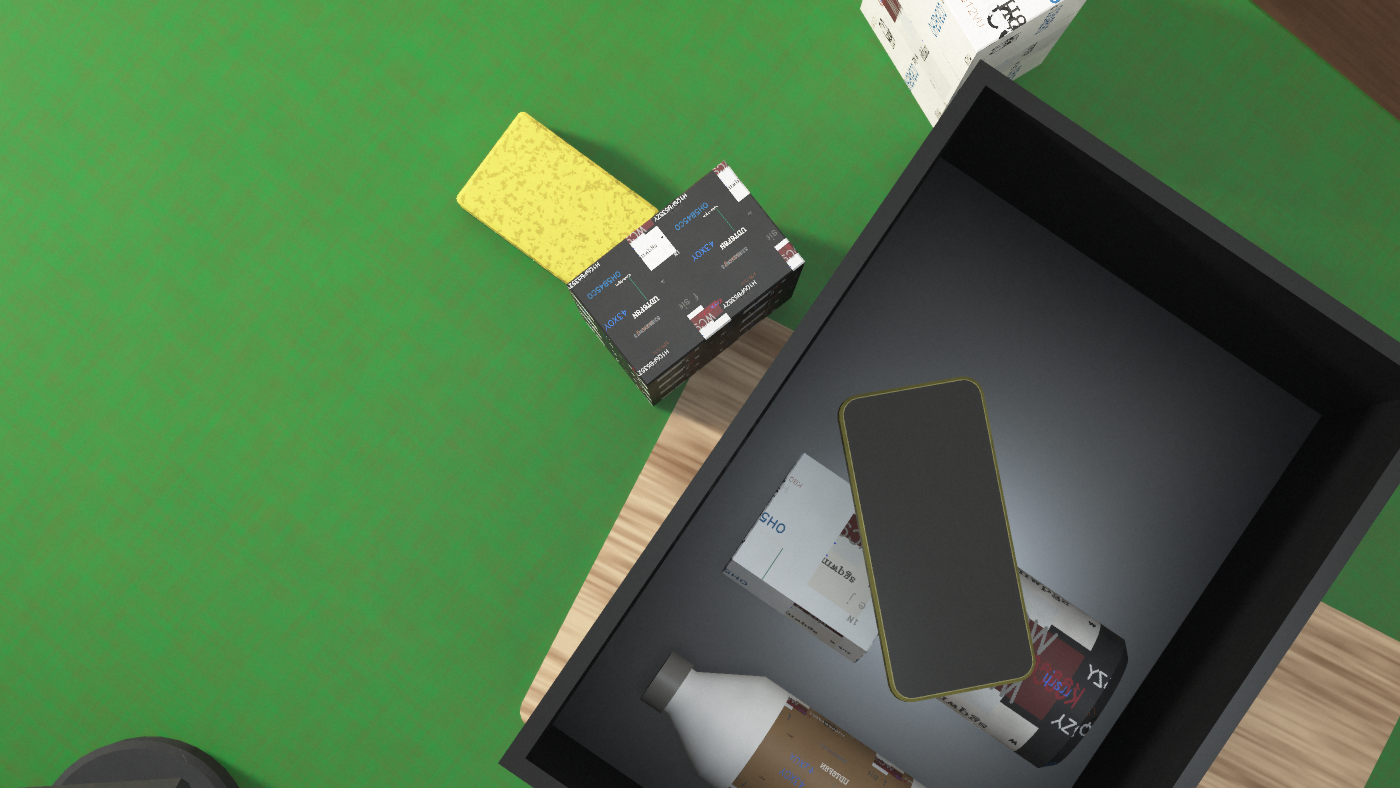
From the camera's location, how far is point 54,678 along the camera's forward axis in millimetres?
1376

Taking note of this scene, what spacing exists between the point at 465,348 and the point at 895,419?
24.3cm

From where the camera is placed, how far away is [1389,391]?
122.7cm

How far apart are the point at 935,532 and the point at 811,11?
0.978 ft

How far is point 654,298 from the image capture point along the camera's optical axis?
121.1 cm

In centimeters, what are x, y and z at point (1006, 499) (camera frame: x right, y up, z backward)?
(16.1, -5.6, -137.9)

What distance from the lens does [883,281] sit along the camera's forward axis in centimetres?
138.5

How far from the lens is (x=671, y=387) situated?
4.420 ft

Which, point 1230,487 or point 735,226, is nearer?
point 735,226

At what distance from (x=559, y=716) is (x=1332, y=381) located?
0.43 meters

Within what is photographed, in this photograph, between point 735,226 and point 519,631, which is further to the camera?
point 519,631

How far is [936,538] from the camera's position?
128.8 centimetres

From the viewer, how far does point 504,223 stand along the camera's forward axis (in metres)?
1.36

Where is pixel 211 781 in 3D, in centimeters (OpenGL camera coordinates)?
(-25.0, -19.8, -133.8)

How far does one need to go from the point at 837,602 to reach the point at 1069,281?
0.704 ft

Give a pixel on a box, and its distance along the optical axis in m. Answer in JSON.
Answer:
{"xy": [687, 283], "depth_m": 1.211}

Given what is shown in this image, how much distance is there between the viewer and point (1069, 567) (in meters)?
1.38

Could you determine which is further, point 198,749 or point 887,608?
point 198,749
